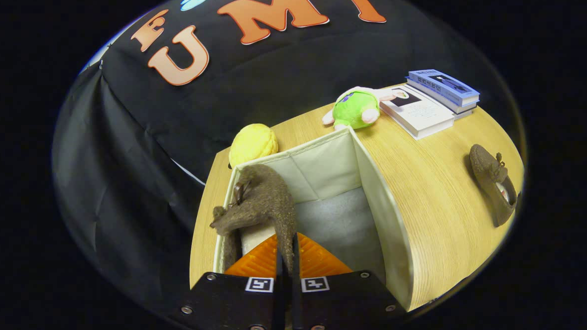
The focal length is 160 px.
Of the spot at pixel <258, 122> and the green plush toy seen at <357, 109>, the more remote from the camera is the spot at pixel <258, 122>.
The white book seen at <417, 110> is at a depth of 33.6 centimeters.
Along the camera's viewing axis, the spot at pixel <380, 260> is 19.2 centimeters out.
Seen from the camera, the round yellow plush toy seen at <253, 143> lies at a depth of 43.5 centimeters.
